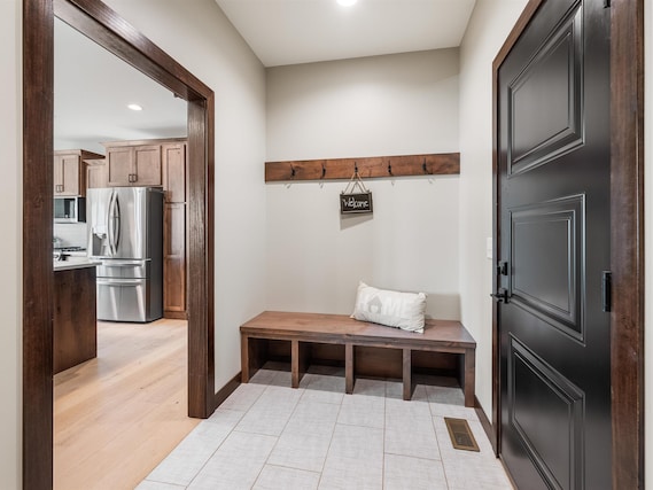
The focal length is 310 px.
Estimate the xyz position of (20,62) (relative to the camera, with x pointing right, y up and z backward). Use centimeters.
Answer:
(-100, 60, -105)

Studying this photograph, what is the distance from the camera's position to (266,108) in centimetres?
305

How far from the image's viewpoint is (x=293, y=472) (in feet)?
5.22

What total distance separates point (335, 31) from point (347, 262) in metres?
1.92

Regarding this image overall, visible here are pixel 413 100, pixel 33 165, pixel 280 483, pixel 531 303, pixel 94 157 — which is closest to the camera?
pixel 33 165

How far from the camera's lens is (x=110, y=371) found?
2.86 metres

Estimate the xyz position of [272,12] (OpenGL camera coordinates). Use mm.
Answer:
(-388, 1693, -2282)

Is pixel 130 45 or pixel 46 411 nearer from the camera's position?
pixel 46 411

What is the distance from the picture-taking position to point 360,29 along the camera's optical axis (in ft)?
8.05

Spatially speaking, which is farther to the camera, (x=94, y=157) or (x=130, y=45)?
(x=94, y=157)

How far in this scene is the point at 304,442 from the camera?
1.82m

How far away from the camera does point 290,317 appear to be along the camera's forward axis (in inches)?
111

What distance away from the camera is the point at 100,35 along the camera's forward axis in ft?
4.62

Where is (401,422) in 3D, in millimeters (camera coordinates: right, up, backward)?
(488, -1157, -2012)

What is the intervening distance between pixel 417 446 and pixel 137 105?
461 centimetres

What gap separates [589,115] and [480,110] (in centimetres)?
123

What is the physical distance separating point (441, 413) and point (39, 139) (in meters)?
2.54

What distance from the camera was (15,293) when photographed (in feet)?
3.45

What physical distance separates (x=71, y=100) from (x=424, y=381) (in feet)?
16.1

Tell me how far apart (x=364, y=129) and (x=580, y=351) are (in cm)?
240

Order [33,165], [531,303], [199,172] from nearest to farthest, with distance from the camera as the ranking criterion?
1. [33,165]
2. [531,303]
3. [199,172]

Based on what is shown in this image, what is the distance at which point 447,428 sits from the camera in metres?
1.94
